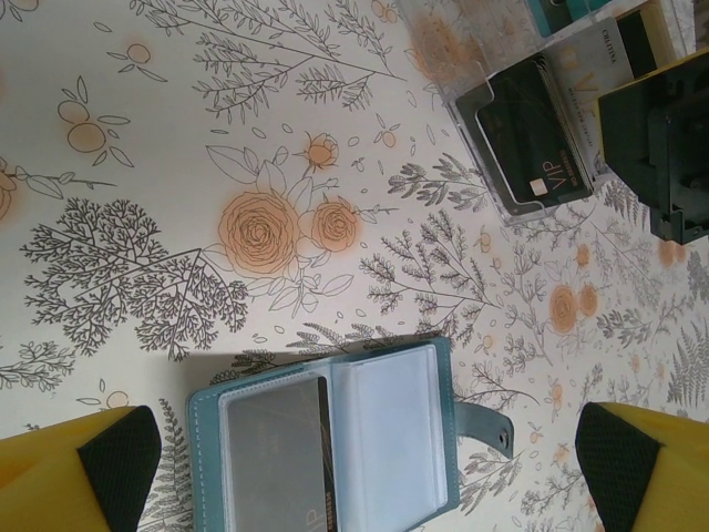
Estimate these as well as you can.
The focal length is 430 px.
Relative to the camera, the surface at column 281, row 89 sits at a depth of 213 mm.
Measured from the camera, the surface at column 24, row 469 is 69 mm away.
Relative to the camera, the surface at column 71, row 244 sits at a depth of 160 mm.
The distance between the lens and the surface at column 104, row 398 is 164 mm.
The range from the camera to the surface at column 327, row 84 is 229 mm.
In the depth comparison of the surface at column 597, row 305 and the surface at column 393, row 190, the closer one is the surface at column 393, row 190.
